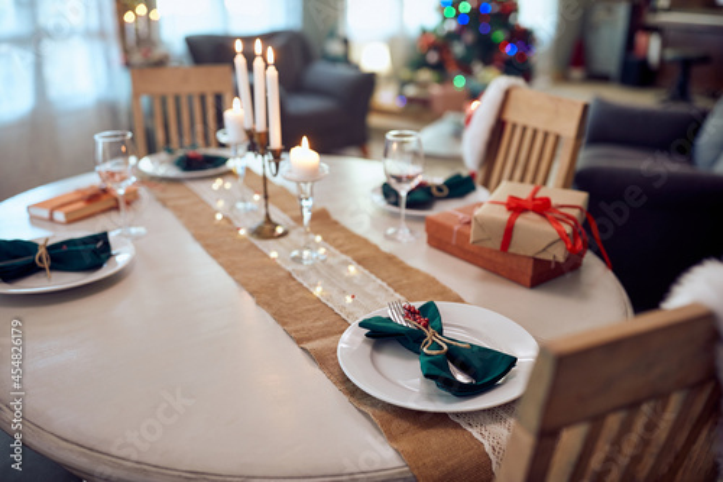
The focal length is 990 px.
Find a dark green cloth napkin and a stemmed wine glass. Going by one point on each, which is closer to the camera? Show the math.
Dark green cloth napkin: at (437, 364), depth ≈ 135.5 cm
Stemmed wine glass: at (402, 174), depth ≈ 175.4 cm
Compare the depths: 135.5 < 175.4
Closer: dark green cloth napkin
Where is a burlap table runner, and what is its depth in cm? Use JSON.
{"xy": [324, 326], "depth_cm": 151.7}
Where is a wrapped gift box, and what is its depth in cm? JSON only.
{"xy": [490, 258], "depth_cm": 166.5}
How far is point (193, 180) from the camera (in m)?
2.166
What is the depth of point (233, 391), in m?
1.364
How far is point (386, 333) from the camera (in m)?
1.425
